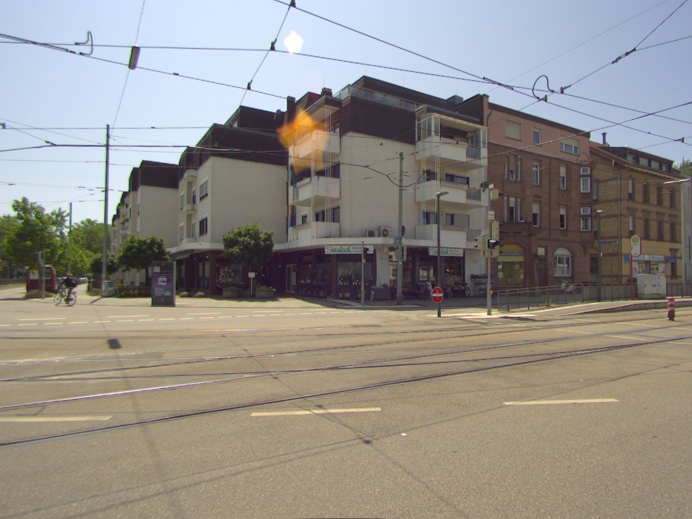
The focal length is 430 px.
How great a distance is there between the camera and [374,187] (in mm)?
27383

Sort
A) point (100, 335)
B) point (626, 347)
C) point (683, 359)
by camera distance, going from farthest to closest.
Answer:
point (100, 335)
point (626, 347)
point (683, 359)

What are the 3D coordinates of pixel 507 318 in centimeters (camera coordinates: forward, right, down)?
(1454, 551, 195)

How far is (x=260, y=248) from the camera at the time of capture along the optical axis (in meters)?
27.6

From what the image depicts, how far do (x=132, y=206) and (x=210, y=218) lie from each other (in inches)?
710

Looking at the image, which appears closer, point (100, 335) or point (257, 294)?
point (100, 335)

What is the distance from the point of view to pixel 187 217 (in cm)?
3774

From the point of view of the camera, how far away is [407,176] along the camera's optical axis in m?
28.8

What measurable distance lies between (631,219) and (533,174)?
16.1 m

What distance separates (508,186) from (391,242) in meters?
14.7

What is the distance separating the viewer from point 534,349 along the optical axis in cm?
865

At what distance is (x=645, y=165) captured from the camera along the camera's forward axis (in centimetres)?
4724

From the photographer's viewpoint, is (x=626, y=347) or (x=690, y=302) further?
(x=690, y=302)

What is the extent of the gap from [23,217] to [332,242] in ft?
80.6

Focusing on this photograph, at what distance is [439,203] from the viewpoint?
1195 inches

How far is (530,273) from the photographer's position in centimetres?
3256

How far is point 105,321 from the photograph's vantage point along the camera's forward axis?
44.2 feet

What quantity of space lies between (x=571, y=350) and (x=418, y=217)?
21.2 metres

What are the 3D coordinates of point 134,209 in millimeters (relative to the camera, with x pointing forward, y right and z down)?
(44451, -22043, -5007)

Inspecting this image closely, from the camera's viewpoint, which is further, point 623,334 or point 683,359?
point 623,334

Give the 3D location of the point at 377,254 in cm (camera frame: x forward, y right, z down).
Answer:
(2733, 200, -30)

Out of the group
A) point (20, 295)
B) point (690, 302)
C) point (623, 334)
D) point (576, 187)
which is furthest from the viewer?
point (576, 187)

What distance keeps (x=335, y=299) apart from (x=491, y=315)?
1103 centimetres
